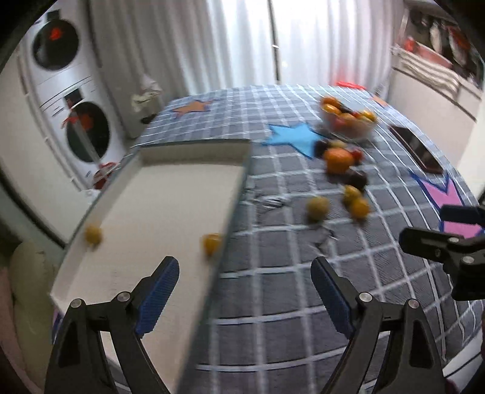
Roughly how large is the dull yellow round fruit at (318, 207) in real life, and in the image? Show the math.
Real size: about 2.5 cm
Opposite edges: (318, 196), (318, 221)
Size in the image = 221 - 196 = 25 px
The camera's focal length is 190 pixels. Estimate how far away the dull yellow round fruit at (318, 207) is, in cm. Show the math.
Distance from the camera = focal length * real size / size in the image = 190 * 2.5 / 25 = 19.0 cm
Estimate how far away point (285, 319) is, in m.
0.13
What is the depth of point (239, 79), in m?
1.29
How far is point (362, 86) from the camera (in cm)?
127.9
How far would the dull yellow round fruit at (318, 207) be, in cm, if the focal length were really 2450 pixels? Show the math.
Distance from the camera = focal length * real size / size in the image = 2450 * 2.5 / 25 = 245.0 cm
